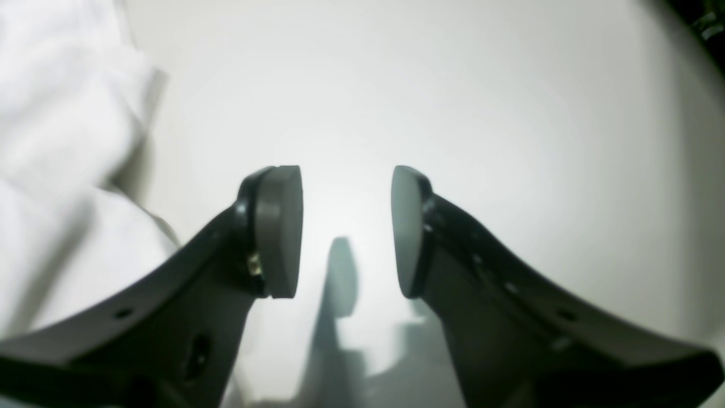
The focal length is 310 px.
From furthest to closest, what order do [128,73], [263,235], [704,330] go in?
[128,73], [704,330], [263,235]

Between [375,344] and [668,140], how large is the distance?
23.8 centimetres

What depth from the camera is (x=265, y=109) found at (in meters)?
0.225

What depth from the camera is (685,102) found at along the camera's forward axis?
21.8 centimetres

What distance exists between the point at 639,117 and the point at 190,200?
0.314 meters

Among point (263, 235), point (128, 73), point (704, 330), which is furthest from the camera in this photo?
point (128, 73)

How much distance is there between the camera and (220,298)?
0.074m

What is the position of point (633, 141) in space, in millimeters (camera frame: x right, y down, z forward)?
(185, -43, 210)

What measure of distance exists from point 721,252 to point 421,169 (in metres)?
0.186

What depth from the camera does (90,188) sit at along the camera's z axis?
0.197 metres

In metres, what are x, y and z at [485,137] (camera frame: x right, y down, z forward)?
(0.085, -0.046, 0.214)

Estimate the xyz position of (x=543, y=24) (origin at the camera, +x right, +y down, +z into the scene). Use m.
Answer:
(0.144, -0.143, 0.245)

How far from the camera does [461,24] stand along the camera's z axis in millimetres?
247

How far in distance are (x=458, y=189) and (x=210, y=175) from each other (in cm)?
16.6

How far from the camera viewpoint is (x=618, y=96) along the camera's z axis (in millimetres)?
221

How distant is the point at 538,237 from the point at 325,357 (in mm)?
147

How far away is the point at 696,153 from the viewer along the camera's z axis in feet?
0.673

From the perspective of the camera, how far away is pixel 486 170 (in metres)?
0.206

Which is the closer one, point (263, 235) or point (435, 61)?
point (263, 235)

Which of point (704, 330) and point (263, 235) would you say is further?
point (704, 330)

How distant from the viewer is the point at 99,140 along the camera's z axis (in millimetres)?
206

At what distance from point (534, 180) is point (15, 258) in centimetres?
32.2
